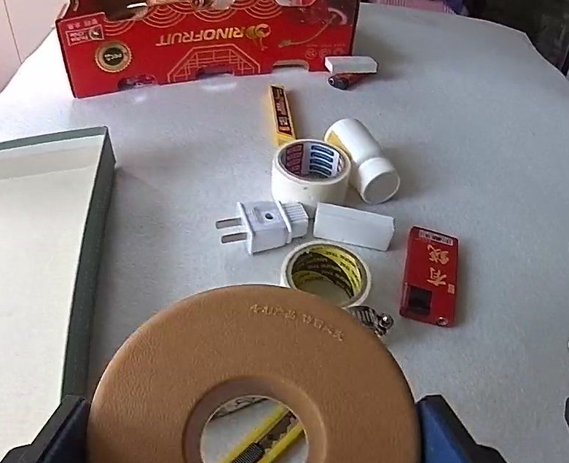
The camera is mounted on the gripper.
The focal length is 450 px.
(1) Where along the depth axis is pixel 134,137, counting from the camera?
A. 360 millimetres
B. 254 millimetres
Solution: A.
(2) Quick check: how far is the red cardboard box located at 213,37 from the yellow utility knife located at 257,453?
A. 363 millimetres
B. 519 millimetres
Solution: A.
(3) Depth check: which is nearer the camera, the yellow utility knife located at 257,453 or the red cardboard box located at 213,37?
A. the red cardboard box
B. the yellow utility knife
Solution: B.
(4) Between pixel 237,170 and pixel 312,305, what's closest to the camera?
A. pixel 312,305
B. pixel 237,170
Solution: A.
(5) What's the range from the camera to pixel 263,294?
A. 67 millimetres
B. 195 millimetres
C. 114 millimetres
Solution: C.
(6) What is the depth separation between pixel 248,137 and pixel 438,73, the farther of the two?
A. 122 millimetres
B. 365 millimetres
C. 211 millimetres
Solution: A.
(7) Find the distance between pixel 492,434 and the camera.
A. 207 millimetres
B. 450 millimetres
Solution: A.
